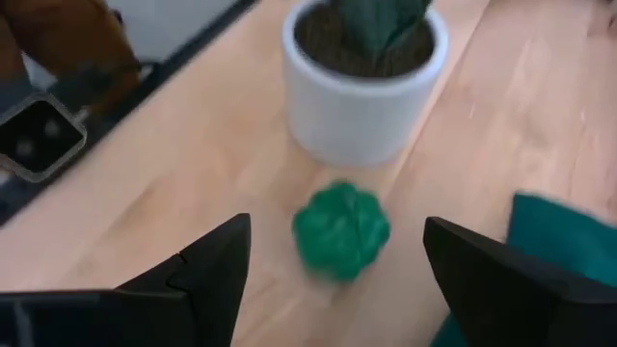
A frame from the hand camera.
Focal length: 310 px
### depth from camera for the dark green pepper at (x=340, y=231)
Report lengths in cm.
The dark green pepper at (x=340, y=231) sits about 14.2cm away.

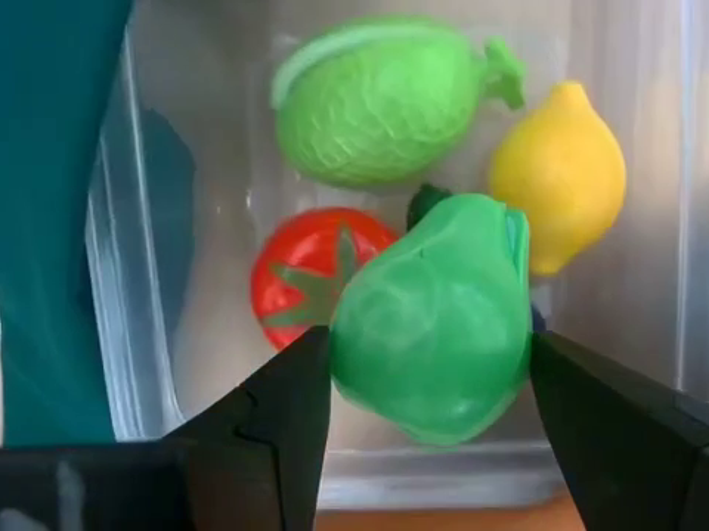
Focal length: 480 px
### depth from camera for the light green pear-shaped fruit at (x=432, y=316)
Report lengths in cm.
The light green pear-shaped fruit at (x=432, y=316) sits about 9.9cm away.

